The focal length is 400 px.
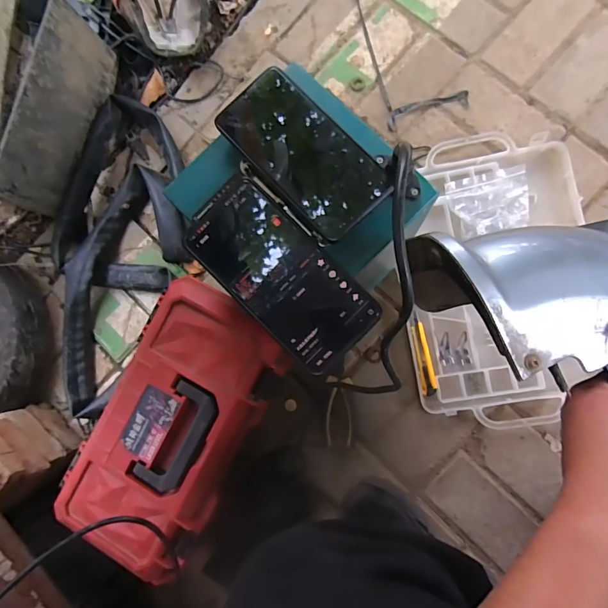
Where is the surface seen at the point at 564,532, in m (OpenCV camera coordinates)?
(0.154, 0.135, 0.237)

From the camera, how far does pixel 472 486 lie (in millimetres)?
617

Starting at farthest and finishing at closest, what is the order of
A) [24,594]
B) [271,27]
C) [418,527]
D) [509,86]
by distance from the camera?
[271,27] > [509,86] > [418,527] > [24,594]

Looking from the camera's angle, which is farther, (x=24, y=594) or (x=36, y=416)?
(x=36, y=416)

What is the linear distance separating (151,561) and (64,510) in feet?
0.434

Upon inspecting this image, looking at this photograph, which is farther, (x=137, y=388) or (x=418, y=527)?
(x=418, y=527)

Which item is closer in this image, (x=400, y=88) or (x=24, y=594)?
(x=24, y=594)

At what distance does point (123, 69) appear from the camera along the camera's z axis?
2.598 ft

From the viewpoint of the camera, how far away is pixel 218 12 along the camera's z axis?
782mm

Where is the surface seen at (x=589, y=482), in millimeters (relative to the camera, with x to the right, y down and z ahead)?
(174, 109, 245)

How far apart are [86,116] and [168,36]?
0.206 meters

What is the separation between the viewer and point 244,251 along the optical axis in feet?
1.087

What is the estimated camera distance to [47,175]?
2.185 ft

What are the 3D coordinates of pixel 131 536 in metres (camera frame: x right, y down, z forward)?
(-0.213, 0.288, 0.496)

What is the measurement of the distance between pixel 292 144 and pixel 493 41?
0.574 metres

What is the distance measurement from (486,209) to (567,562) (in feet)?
1.713

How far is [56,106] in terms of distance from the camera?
0.639 meters

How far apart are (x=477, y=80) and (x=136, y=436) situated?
76.2cm

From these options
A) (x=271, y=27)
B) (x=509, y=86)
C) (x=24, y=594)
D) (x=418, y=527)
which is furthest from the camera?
(x=271, y=27)

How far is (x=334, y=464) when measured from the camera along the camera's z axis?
2.076 ft

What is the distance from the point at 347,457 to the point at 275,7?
0.815 metres

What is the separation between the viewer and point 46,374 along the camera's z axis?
70.9 centimetres

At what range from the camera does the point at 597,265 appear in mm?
276
